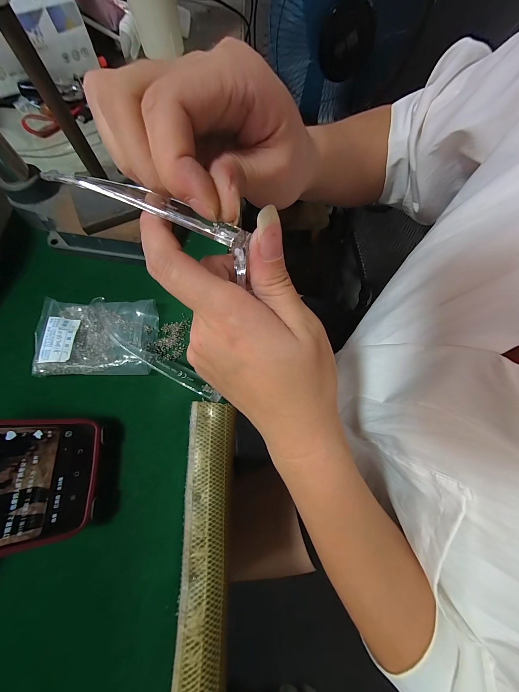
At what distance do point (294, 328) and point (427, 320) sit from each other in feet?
0.363

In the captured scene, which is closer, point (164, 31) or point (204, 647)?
point (204, 647)

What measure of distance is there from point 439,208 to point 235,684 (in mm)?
1166

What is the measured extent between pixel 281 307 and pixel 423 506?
6.27 inches

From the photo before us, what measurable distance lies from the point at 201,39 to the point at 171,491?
76.3cm

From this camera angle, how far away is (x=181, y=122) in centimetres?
9.0

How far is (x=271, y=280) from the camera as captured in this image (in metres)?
0.115

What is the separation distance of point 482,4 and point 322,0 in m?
0.513

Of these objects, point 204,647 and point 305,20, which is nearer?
point 204,647

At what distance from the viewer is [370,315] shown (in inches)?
8.56

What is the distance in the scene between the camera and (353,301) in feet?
3.766

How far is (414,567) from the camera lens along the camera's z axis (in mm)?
161

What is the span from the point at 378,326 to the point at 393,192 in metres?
0.194

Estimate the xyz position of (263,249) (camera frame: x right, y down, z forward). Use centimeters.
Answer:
(0.2, -4.3, 10.9)

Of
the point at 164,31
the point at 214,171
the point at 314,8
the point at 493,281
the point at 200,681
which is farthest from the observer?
the point at 314,8

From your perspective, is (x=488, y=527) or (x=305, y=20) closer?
(x=488, y=527)

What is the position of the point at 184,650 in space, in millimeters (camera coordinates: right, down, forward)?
(-52, 210, 170)

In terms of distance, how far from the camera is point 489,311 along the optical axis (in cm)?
14.2

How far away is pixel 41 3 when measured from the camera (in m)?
0.321

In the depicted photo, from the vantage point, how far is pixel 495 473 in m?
0.114

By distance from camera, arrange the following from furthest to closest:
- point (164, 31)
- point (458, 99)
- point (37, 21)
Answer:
1. point (164, 31)
2. point (37, 21)
3. point (458, 99)

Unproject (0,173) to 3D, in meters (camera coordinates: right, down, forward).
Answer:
(-0.276, -0.184, 0.263)

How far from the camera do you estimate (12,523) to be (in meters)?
0.160
